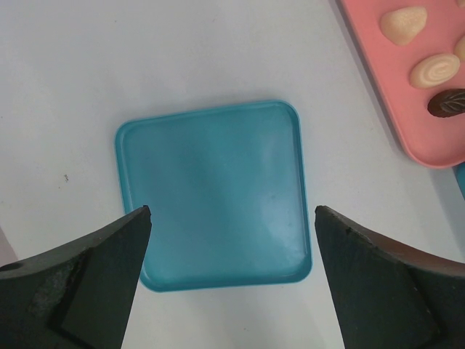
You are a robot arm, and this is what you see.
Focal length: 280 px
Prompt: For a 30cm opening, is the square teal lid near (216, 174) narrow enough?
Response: yep

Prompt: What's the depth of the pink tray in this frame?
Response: 26.8cm

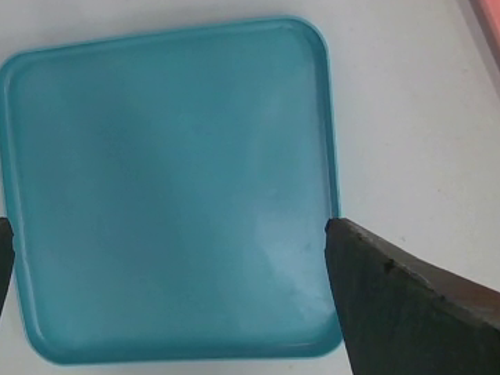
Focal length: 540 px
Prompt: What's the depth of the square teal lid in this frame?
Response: 30.2cm

